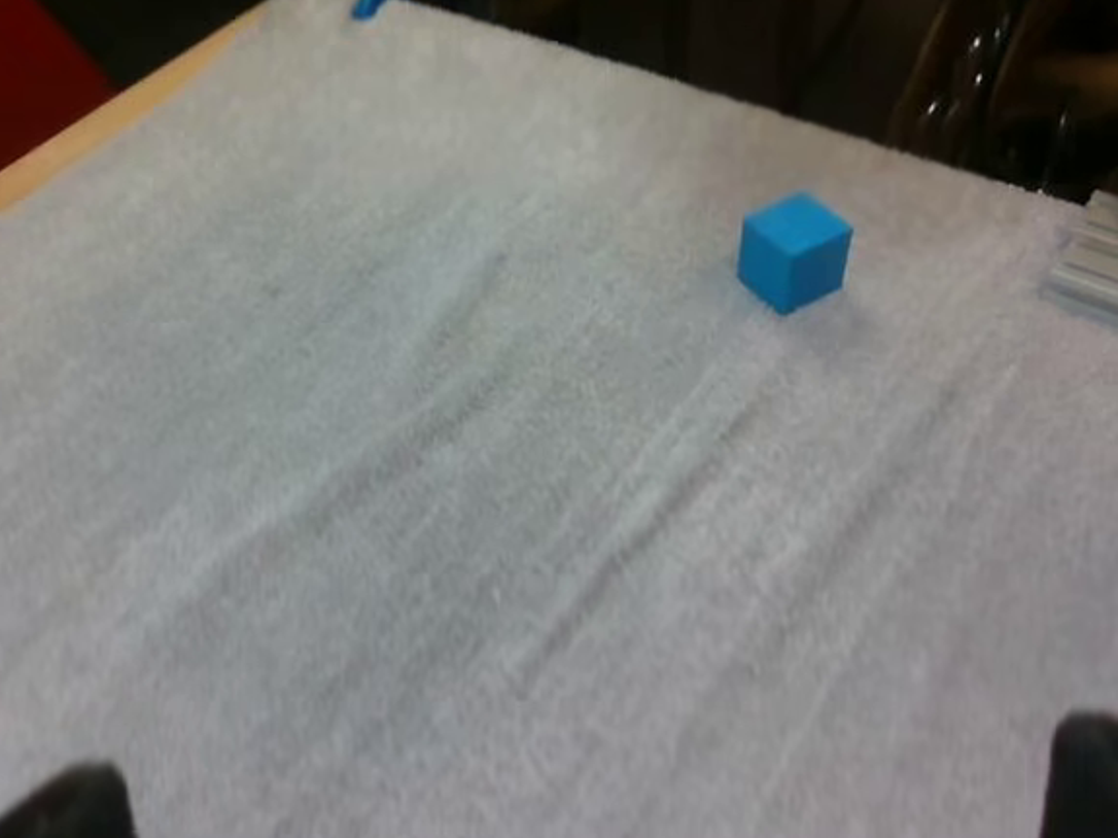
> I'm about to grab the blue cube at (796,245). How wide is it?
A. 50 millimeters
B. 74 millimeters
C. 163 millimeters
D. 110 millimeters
A
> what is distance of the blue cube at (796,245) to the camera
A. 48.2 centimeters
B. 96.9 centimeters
A
